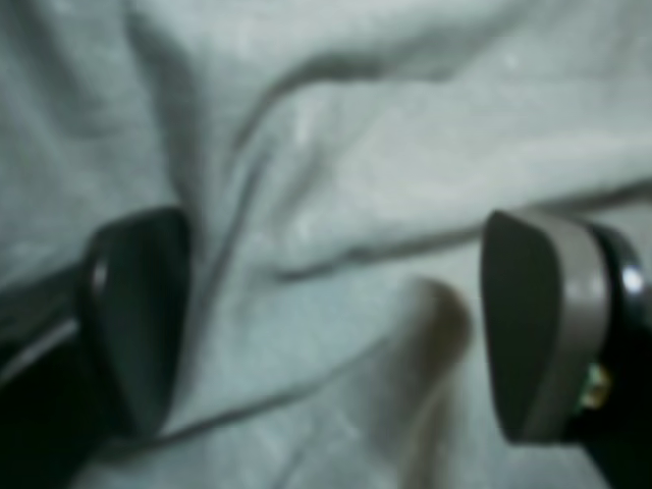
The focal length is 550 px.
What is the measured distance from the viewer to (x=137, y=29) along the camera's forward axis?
0.408ft

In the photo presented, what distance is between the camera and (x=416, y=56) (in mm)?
149

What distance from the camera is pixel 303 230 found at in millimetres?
115

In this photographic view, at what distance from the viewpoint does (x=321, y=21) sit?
0.450 ft

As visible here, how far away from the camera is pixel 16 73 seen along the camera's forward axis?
0.121 metres

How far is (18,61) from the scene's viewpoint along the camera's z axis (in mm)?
120

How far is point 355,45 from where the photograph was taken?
0.140 meters
